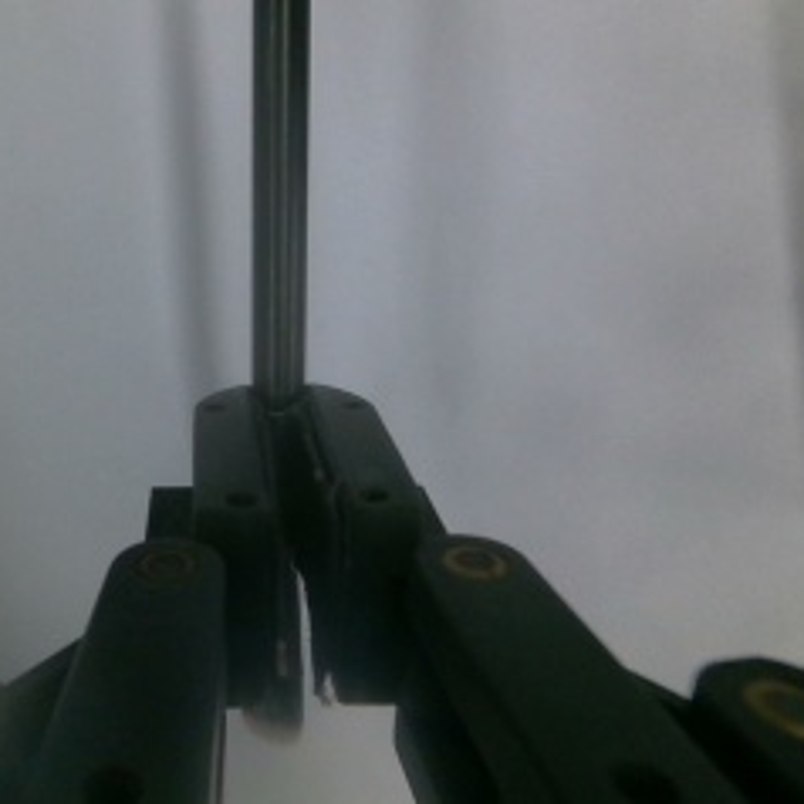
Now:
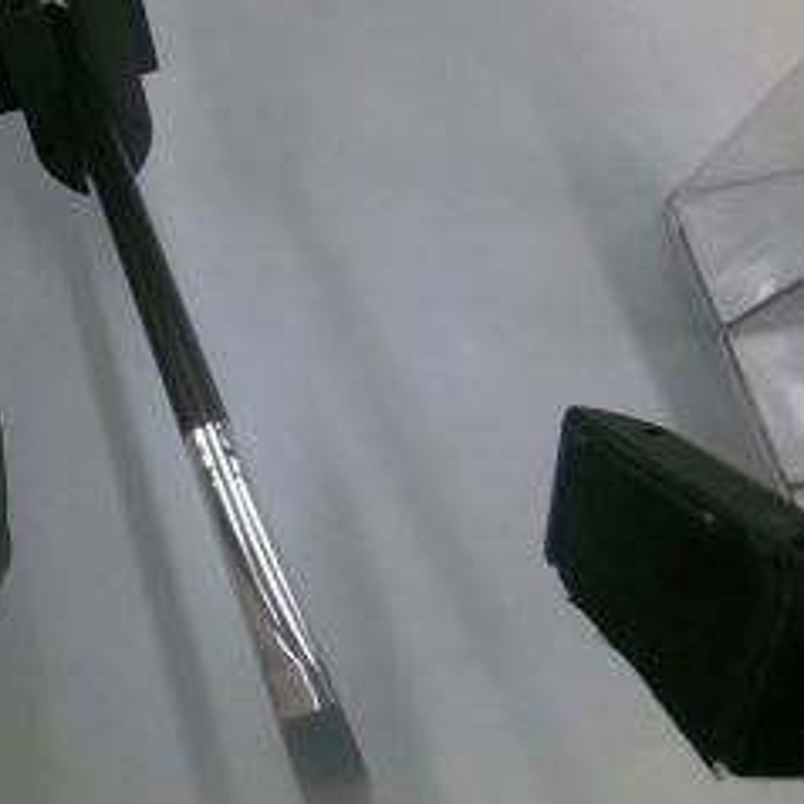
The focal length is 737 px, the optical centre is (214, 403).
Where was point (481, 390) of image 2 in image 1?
[579, 165]
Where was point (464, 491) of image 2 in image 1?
[534, 286]
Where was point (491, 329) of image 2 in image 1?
[608, 87]
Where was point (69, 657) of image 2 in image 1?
[66, 424]
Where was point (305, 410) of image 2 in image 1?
[364, 167]
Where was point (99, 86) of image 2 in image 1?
moved
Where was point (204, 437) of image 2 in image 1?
moved
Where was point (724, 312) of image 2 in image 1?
out of view
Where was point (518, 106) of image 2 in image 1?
out of view
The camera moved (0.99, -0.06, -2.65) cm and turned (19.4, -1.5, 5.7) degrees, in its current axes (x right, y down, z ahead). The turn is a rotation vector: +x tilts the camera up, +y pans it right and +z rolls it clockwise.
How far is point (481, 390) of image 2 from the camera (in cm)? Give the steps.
In image 1: (579, 165)
Lens distortion: small
Corrected for the turn = (579, 165) rotated by (-19.4, 1.5, -5.7) degrees = (570, 387)
Disparity in x = 570 - 481 = 89 px
Pixels from centre = 570 - 214 = 356 px
Depth = (focal length * move right - pixels from centre * move ahead) / disparity = (737 * 0.99 - 356 * (-2.65)) / 89 = (729.63 - (-943.4)) / 89 = 1673.03 / 89 = 18.8 cm
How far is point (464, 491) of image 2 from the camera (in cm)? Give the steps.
In image 1: (534, 286)
Lens distortion: small
Corrected for the turn = (534, 286) rotated by (-19.4, 1.5, -5.7) degrees = (555, 505)
Disparity in x = 555 - 464 = 91 px
Pixels from centre = 555 - 214 = 341 px
Depth = (focal length * move right - pixels from centre * move ahead) / disparity = (737 * 0.99 - 341 * (-2.65)) / 91 = (729.63 - (-903.65)) / 91 = 1633.28 / 91 = 17.9 cm
